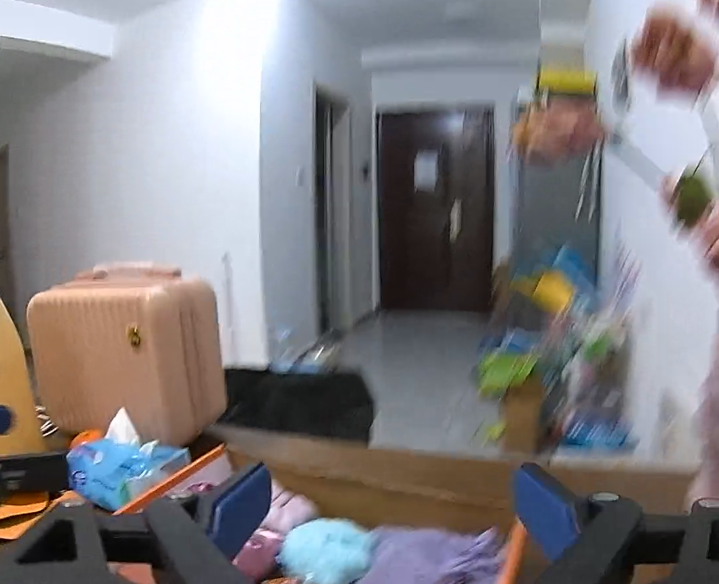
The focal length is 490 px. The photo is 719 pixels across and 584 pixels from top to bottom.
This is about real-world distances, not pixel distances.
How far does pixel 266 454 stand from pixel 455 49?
4.41 metres

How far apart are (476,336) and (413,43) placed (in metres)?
2.78

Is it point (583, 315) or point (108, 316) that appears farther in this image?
point (583, 315)

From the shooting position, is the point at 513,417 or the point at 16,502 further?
the point at 513,417

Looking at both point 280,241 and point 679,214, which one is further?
point 280,241

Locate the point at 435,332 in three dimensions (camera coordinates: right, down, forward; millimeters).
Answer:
(672, 356, 4306)

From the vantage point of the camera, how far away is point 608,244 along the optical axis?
7.850 ft

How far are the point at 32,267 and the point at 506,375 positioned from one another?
3.89m

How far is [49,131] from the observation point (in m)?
3.34

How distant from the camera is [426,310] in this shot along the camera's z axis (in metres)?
4.89

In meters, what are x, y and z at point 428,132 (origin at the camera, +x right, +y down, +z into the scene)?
(0.656, -1.585, 4.625)

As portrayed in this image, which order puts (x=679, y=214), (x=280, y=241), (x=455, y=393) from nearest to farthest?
(x=679, y=214) → (x=455, y=393) → (x=280, y=241)

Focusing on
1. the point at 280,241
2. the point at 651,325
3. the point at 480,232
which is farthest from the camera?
the point at 480,232

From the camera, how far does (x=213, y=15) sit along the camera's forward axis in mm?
2757

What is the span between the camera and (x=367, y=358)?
11.829 ft

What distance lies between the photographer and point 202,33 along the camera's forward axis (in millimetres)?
2797

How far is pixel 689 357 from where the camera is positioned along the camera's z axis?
3.551 ft

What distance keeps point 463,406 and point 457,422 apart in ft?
0.73

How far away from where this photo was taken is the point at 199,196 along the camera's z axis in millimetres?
2956

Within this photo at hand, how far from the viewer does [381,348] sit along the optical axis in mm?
3858

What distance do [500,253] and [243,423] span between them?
12.300 ft

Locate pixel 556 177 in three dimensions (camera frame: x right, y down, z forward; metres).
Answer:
(1.160, -0.714, 2.731)

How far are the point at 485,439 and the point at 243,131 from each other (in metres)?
2.21
